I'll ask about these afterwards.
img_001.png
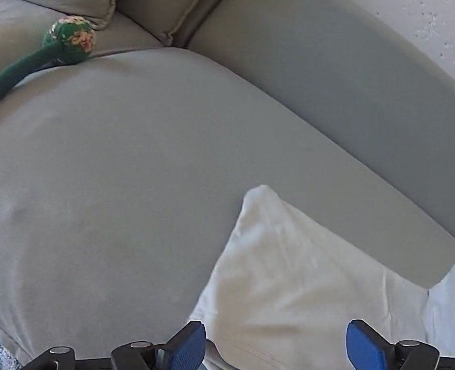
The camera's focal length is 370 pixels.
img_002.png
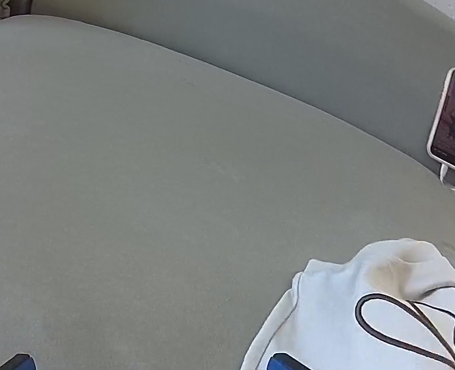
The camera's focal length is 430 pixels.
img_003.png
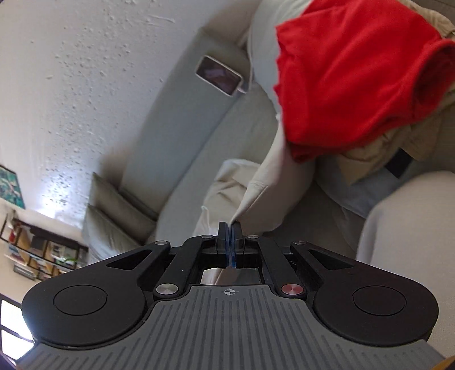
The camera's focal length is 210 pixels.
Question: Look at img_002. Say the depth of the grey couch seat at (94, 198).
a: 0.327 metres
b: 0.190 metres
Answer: a

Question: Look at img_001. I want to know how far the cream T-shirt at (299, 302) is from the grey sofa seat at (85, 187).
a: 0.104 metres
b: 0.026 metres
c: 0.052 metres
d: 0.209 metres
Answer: d

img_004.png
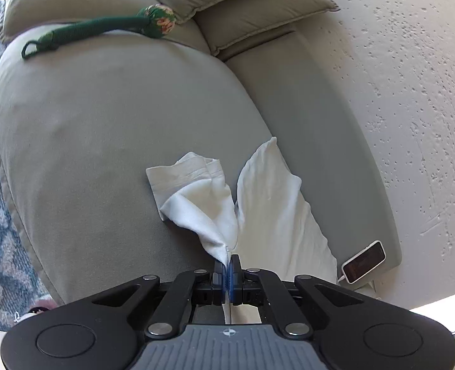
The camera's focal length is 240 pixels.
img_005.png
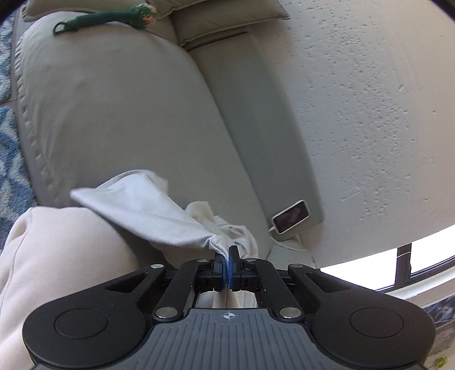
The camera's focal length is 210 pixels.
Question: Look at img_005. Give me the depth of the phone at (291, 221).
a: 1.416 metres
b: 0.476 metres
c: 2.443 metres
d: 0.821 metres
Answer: d

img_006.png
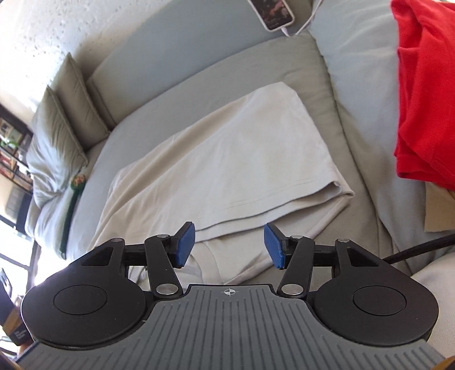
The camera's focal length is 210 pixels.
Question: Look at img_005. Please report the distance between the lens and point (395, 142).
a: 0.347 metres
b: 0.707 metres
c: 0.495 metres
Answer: b

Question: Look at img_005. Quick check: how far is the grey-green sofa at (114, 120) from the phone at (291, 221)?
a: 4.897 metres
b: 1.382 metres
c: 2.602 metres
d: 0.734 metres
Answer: d

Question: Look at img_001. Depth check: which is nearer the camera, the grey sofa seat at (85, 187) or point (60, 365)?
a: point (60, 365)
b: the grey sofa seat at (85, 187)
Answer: a

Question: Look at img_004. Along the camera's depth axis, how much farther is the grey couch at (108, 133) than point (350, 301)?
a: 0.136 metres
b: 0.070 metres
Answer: a

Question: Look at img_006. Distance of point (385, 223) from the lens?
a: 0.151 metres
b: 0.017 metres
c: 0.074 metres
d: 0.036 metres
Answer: a

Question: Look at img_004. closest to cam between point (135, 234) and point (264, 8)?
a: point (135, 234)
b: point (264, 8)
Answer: a

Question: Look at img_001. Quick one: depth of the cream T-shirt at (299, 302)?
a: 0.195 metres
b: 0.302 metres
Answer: b

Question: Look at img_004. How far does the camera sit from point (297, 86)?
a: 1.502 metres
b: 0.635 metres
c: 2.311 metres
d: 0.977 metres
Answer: b

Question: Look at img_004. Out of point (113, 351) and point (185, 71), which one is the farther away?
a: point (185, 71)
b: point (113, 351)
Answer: a

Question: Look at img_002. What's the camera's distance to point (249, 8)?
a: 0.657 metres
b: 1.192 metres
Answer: a

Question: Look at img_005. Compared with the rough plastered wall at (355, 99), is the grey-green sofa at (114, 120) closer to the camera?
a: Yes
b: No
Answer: a

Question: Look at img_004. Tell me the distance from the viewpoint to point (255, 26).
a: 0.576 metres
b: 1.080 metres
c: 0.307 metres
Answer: a

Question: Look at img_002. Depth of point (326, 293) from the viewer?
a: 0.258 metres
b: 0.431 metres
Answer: a

